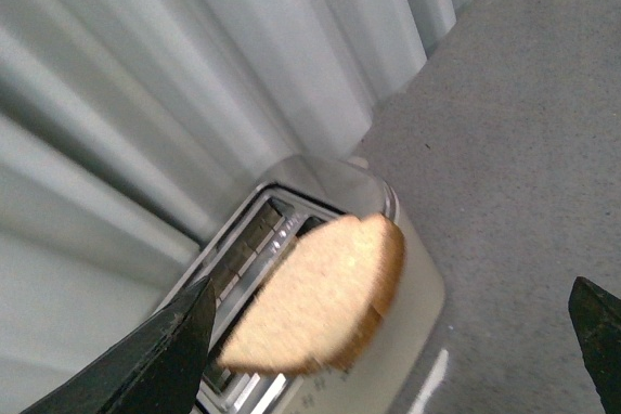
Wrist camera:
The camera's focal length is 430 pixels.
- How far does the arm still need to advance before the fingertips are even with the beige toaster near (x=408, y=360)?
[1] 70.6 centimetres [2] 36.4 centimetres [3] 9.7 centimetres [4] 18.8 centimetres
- 4
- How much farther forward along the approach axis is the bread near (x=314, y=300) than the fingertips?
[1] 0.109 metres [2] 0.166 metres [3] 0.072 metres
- 1
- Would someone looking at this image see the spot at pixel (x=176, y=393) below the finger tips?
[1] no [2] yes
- 2
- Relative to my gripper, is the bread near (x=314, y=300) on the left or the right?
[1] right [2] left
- 2
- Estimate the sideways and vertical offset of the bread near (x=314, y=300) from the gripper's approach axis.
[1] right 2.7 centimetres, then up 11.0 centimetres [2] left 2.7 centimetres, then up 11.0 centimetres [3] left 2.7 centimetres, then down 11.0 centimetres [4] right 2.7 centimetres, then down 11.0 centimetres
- 3
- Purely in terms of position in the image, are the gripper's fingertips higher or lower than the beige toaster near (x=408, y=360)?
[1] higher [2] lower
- 1
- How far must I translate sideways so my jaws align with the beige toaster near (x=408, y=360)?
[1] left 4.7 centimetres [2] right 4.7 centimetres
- 2
